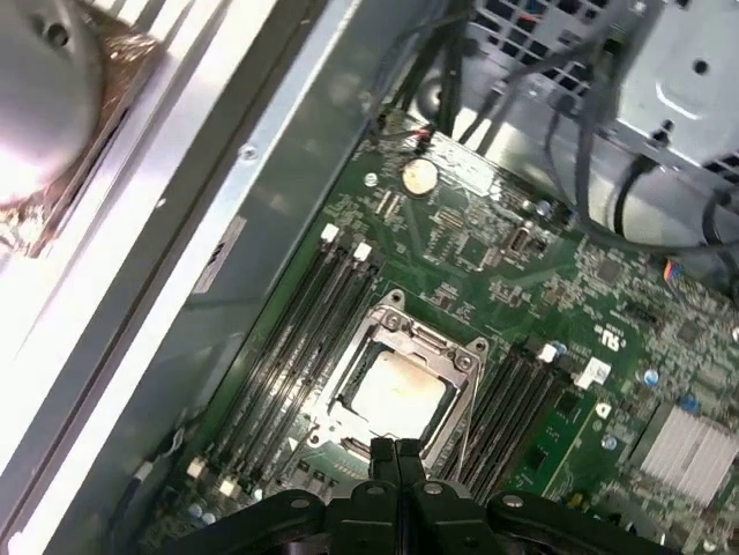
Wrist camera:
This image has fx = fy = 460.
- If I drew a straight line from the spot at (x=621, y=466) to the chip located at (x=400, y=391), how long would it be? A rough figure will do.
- About 5 inches.
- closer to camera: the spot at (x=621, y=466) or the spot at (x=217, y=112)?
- The spot at (x=217, y=112).
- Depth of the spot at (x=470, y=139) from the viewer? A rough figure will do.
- About 11 inches.
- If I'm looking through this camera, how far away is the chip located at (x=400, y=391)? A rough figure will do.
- About 10 inches.
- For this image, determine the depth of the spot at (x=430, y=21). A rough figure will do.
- About 10 inches.
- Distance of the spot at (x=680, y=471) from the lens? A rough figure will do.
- About 10 inches.
